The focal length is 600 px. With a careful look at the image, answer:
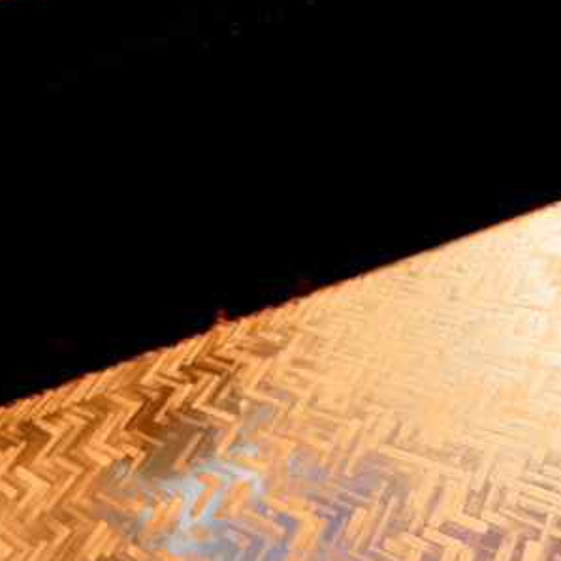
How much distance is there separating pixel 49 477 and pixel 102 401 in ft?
2.53

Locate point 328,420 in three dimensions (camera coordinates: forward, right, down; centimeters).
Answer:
(445, 33, 104)

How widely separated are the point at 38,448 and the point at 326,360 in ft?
8.31

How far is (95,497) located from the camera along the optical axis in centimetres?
436

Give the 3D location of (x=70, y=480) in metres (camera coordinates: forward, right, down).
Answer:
(4.52, -1.67, 1.60)

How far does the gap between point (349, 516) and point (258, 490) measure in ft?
2.11

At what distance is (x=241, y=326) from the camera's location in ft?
17.6

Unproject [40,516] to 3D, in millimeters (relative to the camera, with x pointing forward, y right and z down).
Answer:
(4342, -1849, 1827)

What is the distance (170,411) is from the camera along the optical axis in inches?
190

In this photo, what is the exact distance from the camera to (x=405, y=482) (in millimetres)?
3983

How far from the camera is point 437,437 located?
13.7 feet

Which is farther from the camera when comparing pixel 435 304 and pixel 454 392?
pixel 435 304

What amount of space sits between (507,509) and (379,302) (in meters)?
1.95

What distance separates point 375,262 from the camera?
557 cm

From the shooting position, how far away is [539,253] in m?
5.21

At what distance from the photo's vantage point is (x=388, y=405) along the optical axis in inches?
175

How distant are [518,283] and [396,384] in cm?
133

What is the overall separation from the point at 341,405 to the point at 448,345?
0.93 m

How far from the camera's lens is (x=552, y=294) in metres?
4.87
